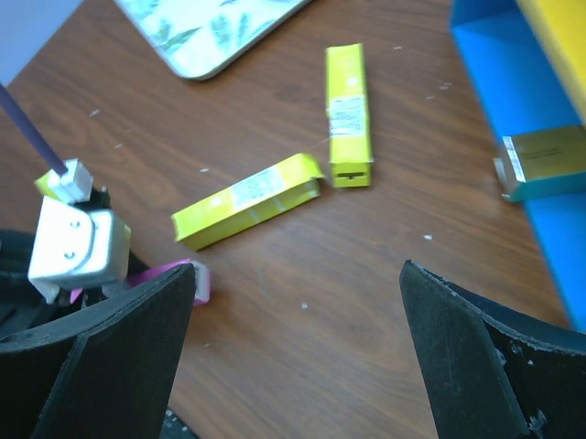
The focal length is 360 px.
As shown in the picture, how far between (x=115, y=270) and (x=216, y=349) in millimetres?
185

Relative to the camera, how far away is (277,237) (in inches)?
15.57

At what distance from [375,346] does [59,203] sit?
27.7 centimetres

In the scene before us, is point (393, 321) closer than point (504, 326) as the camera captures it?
No

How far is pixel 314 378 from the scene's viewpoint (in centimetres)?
33.8

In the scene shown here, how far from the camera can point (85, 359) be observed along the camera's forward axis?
0.245 ft

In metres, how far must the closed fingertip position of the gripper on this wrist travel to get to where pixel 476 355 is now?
0.079

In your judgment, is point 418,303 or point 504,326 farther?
point 418,303

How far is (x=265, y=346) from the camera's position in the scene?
0.360 meters

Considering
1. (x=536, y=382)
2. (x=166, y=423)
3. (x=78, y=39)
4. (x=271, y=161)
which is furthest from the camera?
(x=78, y=39)

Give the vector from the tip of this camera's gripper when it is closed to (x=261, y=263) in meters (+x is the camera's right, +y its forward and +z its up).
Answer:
(-0.041, 0.241, -0.024)

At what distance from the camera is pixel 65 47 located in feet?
2.015

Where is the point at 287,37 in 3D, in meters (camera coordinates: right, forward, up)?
(-0.018, 0.491, 0.259)

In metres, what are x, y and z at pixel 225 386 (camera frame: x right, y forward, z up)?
(-0.074, 0.357, -0.161)

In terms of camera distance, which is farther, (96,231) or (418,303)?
(96,231)

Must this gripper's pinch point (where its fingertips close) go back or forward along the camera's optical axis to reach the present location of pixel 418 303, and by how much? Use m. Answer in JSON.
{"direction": "back", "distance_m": 0.022}

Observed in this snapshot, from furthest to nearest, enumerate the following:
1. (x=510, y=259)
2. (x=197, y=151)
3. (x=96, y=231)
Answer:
(x=197, y=151) > (x=510, y=259) > (x=96, y=231)

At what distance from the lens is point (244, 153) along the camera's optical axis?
444 mm

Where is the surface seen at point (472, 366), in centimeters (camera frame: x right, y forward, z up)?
(4.2, 8.7, -3.5)

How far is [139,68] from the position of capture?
546mm

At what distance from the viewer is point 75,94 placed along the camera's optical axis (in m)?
0.564

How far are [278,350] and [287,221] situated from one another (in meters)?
0.135

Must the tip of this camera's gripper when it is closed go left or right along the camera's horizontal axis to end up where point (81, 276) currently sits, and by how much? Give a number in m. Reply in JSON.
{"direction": "left", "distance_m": 0.127}

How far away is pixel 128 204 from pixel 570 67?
18.36 inches

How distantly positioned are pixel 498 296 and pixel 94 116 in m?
0.579

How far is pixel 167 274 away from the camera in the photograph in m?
0.126

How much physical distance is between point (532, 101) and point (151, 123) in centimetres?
46.6
